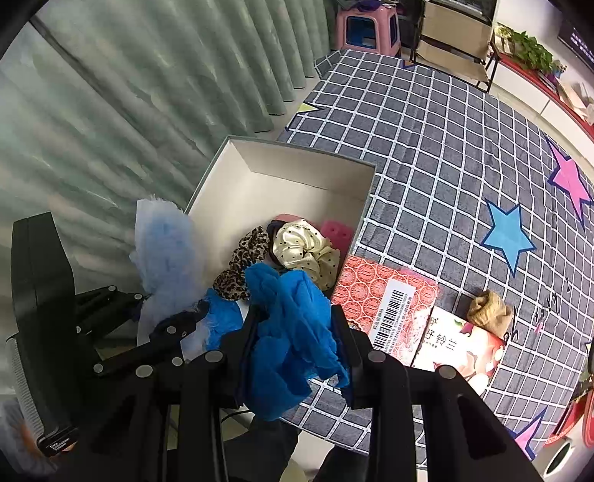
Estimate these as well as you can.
1. Depth estimate for the spot at (x=257, y=326), please. (Unit: centimetres)
10.2
2. Depth reading at the spot at (x=465, y=371)? (Unit: centimetres)
18.8
3. Not the pixel distance, the real one: how far is the spot at (x=257, y=326) from the spot at (x=415, y=68)? (Unit: centimetres)
59.7
4. Judging by depth only, is the spot at (x=343, y=89) nearer to the viewer than the spot at (x=167, y=373)? (yes/no)
No.
5. From the spot at (x=303, y=185), how far is the spot at (x=465, y=371)? (Unit: centimetres)
34.1
6. Estimate the distance between the camera and the spot at (x=376, y=316). (Unit: centimetres)
15.4
7. i need the depth for the spot at (x=415, y=68)
(Unit: centimetres)
38.4
8. If I'm looking through this camera, how far away is the spot at (x=303, y=185)? (Unit: centimetres)
35.7
